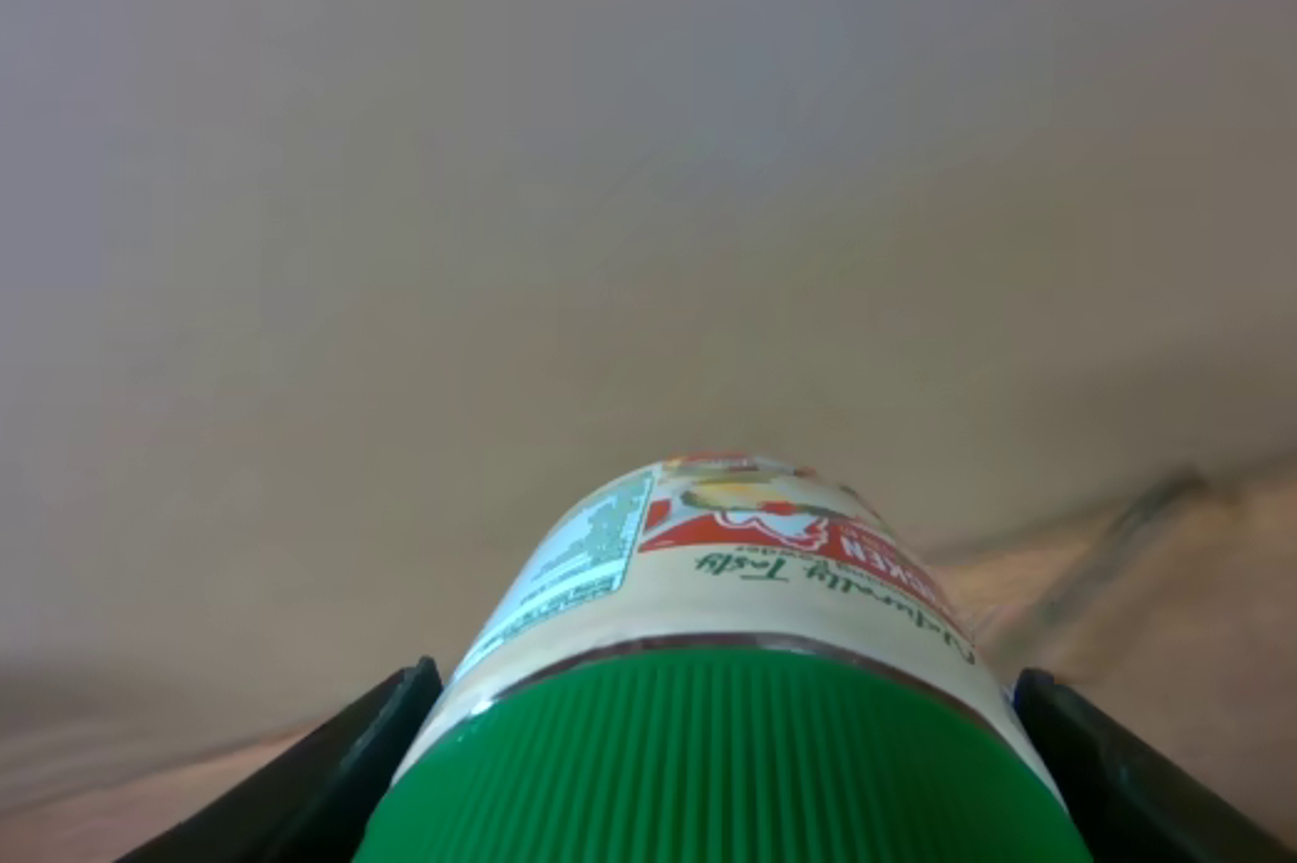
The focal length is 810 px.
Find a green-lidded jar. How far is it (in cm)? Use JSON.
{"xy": [722, 700], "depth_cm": 6.3}
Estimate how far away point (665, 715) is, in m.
0.062
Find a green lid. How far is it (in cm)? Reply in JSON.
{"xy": [678, 752], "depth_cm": 6.0}
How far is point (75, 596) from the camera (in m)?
0.337
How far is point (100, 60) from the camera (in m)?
0.176
